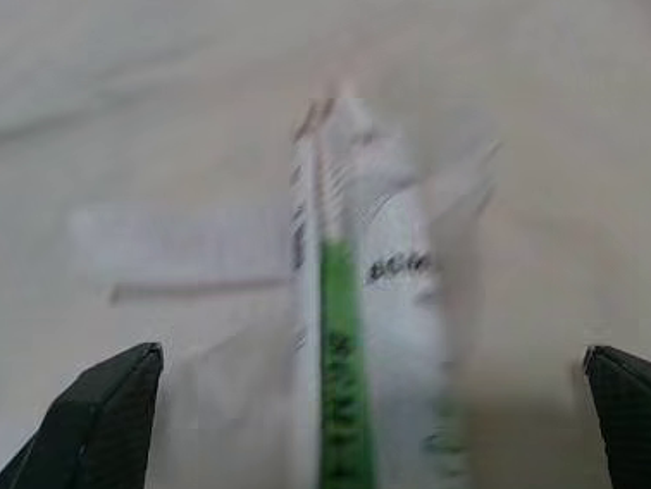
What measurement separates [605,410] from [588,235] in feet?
0.12

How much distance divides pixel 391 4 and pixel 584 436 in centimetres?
10.7

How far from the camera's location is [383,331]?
0.12 meters

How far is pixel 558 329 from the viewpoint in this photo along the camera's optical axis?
0.395 feet

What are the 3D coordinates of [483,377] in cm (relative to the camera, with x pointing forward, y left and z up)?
(12.0, -2.7, -2.3)

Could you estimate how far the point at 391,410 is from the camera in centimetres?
10.7

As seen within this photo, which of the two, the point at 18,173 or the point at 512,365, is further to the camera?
the point at 18,173

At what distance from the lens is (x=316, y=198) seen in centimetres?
13.2

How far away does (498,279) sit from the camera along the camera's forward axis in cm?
12.6

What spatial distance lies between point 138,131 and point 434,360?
93 mm

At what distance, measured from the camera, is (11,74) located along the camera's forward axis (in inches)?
7.22

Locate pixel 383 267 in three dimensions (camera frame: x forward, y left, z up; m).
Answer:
(0.121, -0.010, -0.004)

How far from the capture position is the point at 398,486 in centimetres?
10.0

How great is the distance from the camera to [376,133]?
0.14 meters

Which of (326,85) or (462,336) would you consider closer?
(462,336)

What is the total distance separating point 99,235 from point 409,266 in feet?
0.22

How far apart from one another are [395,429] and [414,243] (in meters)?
0.03

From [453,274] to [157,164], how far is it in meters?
0.07

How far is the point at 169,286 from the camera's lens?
139mm

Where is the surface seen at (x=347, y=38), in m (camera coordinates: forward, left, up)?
(0.167, -0.005, 0.048)

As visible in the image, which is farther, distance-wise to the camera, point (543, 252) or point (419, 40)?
point (419, 40)
